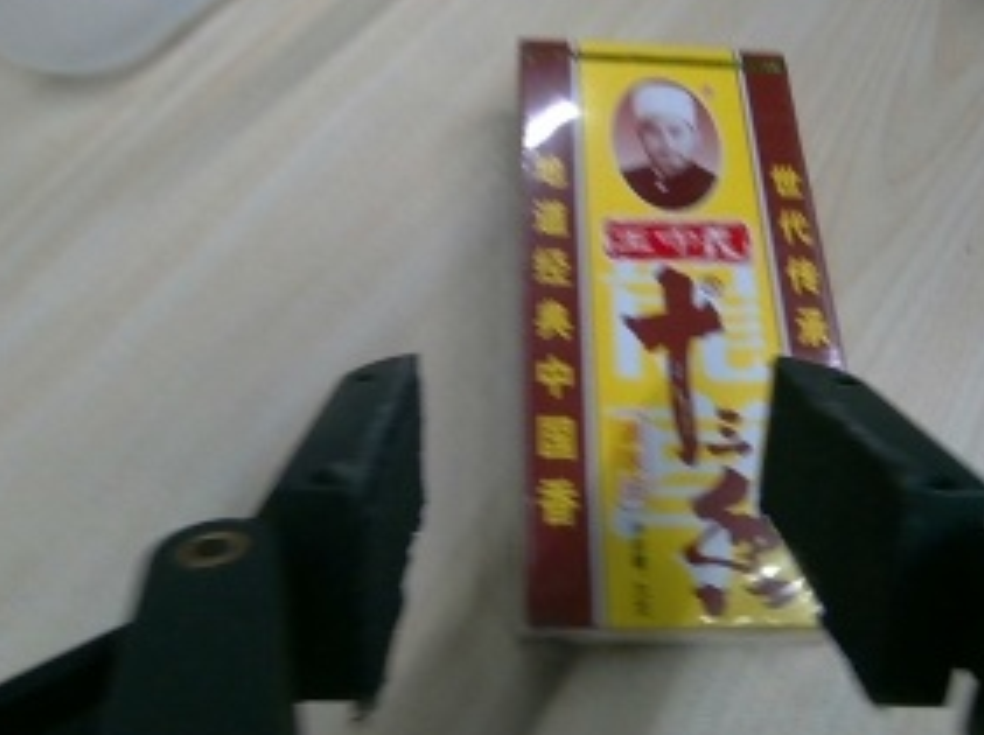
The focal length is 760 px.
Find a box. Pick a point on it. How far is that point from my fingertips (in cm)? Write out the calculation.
Where the fingertips would meet: at (593, 418), depth ~ 11.4 cm
Box: at (674, 271), depth ~ 14.3 cm
Forward = object depth - fingertip depth = 14.3 - 11.4 = 2.9 cm
Right of the fingertips ~ 1.8 cm
Down from the fingertips ~ -2.6 cm
Total distance = sqrt(forward**2 + right**2 + down**2) = sqrt(2.9**2 + 1.8**2 + (-2.6)**2) = 4.3 cm
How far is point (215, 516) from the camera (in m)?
0.141
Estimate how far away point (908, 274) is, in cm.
17.7
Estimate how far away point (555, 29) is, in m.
0.197
